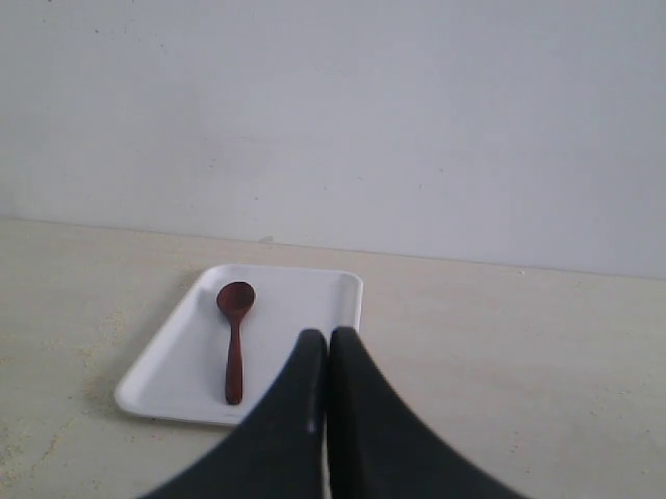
* **more distant: the surface at 524,54 or the surface at 278,468:** the surface at 524,54
* **camera-to-surface at 305,82 distance:** 0.618 metres
* **lens-to-surface at 517,17 distance:** 0.545 metres
* **greater camera distance (the surface at 197,475, the surface at 221,75):** the surface at 221,75
* **range to the surface at 302,438:** 0.073 metres
